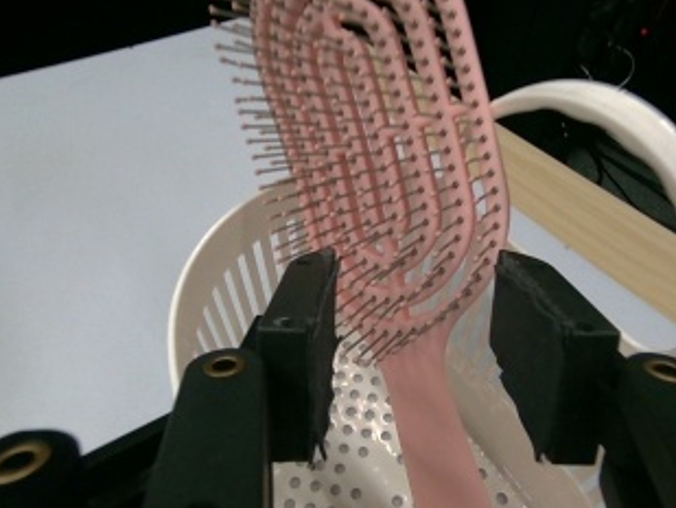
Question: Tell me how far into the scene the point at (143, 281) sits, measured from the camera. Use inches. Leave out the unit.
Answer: 11

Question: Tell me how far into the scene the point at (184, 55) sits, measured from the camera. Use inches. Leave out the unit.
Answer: 18

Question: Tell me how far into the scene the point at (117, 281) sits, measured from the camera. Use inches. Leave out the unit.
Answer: 11

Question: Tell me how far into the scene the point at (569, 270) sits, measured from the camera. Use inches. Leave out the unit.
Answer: 11

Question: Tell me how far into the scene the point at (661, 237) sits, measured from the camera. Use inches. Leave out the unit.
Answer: 13

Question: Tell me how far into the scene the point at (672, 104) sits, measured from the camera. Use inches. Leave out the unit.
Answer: 53

